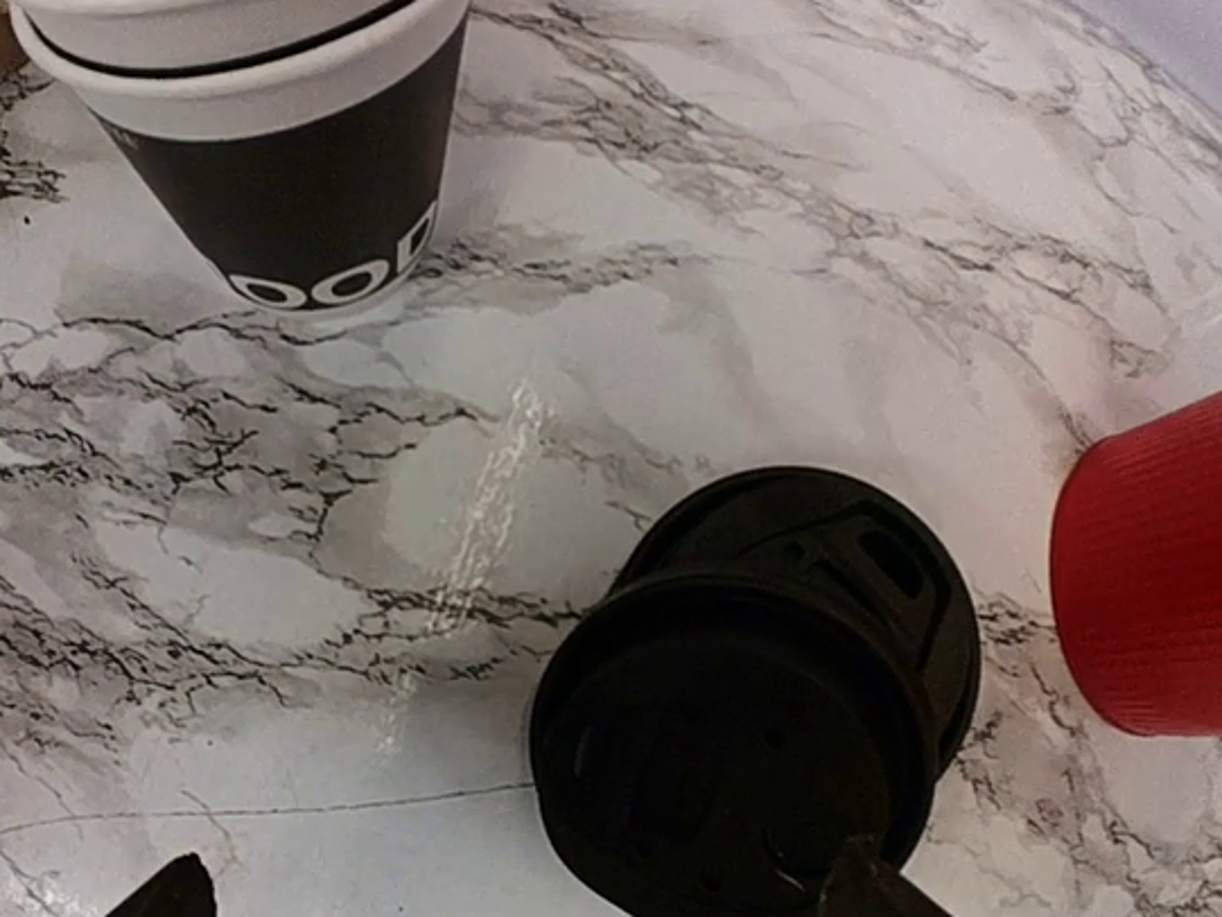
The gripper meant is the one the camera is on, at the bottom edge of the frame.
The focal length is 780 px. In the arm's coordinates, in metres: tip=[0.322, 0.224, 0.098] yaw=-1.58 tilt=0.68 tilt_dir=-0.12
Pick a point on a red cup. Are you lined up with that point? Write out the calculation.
Red cup: pixel (1155, 507)
Spot straight below the gripper: (486, 807)
Gap right in the image ≈ 0.185 m
Gap up in the image ≈ 0.067 m
Image right, in the arm's axes = (cos(yaw), sin(yaw)) = (cos(-1.58), sin(-1.58)) = (-0.009, -1.000)
Image up, in the arm's axes = (-sin(yaw), cos(yaw)) = (1.000, -0.009)
Move = gap right × image right + gap up × image up = 0.185 × (-0.009, -1.000) + 0.067 × (1.000, -0.009) = (0.065, -0.186) m
New position = tip + move = (0.322, 0.224) + (0.065, -0.186) = (0.387, 0.038) m
Length of the move = √(0.065² + (-0.186)²) = 0.197 m
Lined up (within 0.02 m)? 0.197 ≥ 0.02, so no
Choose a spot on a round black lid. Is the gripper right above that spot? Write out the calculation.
Round black lid: pixel (723, 728)
Spot straight below the gripper: (486, 807)
Gap right in the image ≈ 0.042 m
Gap up in the image ≈ 0.020 m
Image right, in the arm's axes = (cos(yaw), sin(yaw)) = (cos(-1.58), sin(-1.58)) = (-0.009, -1.000)
Image up, in the arm's axes = (-sin(yaw), cos(yaw)) = (1.000, -0.009)
Move = gap right × image right + gap up × image up = 0.042 × (-0.009, -1.000) + 0.020 × (1.000, -0.009) = (0.020, -0.042) m
New position = tip + move = (0.322, 0.224) + (0.020, -0.042) = (0.342, 0.182) m
Length of the move = √(0.020² + (-0.042)²) = 0.047 m
Lined up (within 0.02 m)? 0.047 ≥ 0.02, so no
